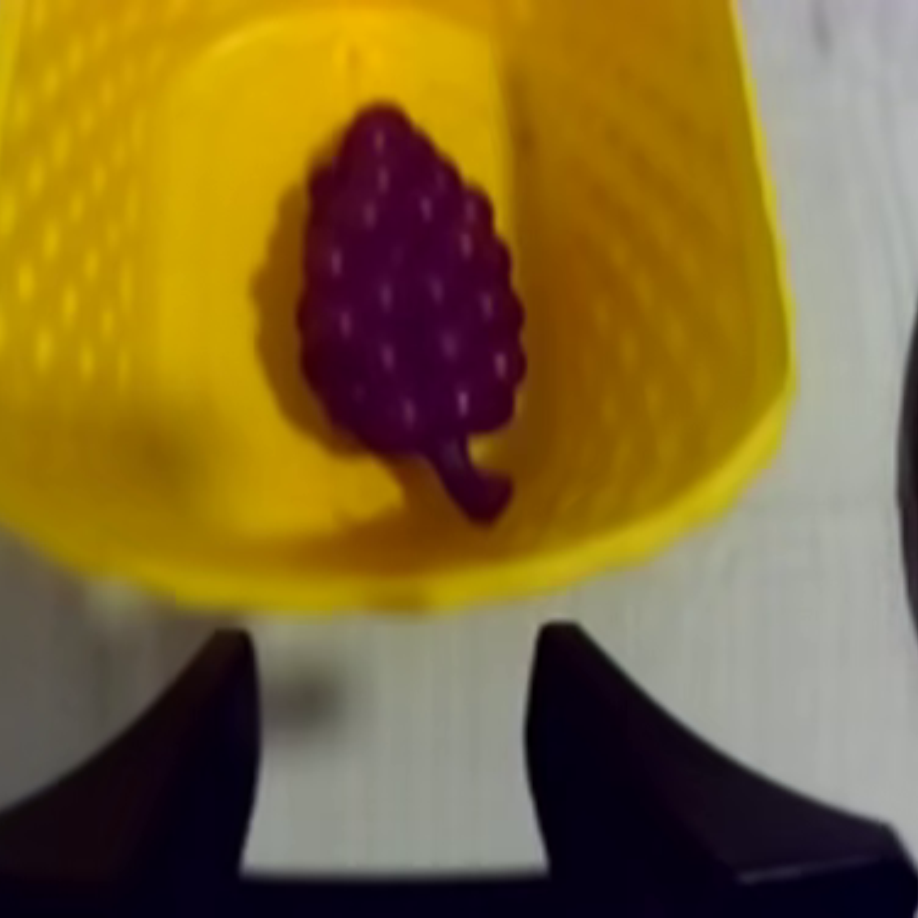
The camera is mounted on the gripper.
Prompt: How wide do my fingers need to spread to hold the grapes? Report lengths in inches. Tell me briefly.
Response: That'd be about 2.7 inches.

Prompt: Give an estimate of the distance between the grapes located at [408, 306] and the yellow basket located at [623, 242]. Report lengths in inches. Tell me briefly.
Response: 2.7 inches or so.

